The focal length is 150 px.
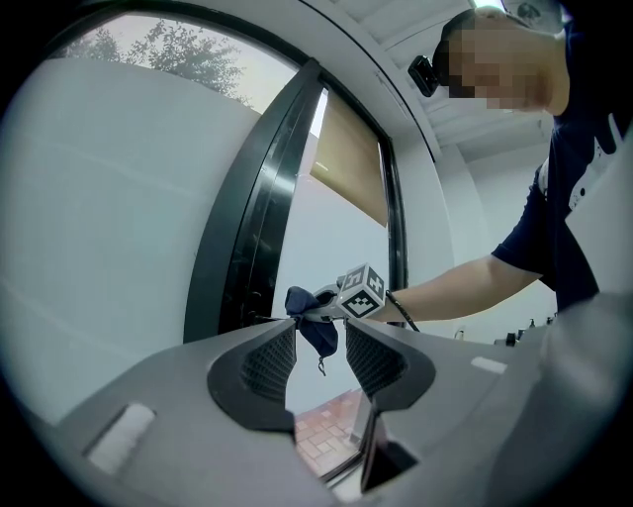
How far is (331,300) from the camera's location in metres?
0.338

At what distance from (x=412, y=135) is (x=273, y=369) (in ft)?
6.021

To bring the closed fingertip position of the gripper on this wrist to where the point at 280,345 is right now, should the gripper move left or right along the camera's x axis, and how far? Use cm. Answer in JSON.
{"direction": "left", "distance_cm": 3.4}

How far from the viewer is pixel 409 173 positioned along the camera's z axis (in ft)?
3.413

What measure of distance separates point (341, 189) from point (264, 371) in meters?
0.633

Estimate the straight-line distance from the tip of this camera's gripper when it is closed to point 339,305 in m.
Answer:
0.162

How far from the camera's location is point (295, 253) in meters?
0.428

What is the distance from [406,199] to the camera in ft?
3.326

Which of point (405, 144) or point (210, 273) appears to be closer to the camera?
point (210, 273)

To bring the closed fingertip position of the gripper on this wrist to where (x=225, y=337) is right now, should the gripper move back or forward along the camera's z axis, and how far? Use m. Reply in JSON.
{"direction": "back", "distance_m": 0.038}

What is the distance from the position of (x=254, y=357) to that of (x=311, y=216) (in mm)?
450

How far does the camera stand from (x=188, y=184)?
0.829 ft

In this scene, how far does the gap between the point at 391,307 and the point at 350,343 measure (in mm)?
219

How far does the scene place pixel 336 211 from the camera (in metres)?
0.568

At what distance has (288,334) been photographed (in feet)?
0.332

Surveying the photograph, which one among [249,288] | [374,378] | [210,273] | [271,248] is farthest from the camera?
[271,248]

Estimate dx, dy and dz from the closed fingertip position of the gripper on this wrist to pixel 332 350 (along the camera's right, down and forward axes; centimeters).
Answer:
(2.7, 18.8, 21.6)

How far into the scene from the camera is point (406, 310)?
26.6 cm

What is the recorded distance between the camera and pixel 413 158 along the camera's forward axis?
1042 mm

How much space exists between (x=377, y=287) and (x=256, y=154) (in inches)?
16.09

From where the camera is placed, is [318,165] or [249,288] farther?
[318,165]

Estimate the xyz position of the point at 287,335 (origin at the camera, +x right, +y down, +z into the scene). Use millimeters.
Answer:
(-23, 62, 100)

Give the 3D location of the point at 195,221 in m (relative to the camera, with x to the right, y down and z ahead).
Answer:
(-0.262, -0.064, 0.262)

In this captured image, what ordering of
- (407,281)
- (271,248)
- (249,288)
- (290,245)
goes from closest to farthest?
(249,288), (271,248), (290,245), (407,281)

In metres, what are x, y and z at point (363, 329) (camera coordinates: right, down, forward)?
(0.031, 0.054, 0.094)

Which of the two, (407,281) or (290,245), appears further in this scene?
(407,281)

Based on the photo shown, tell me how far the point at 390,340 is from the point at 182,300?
35.3 cm
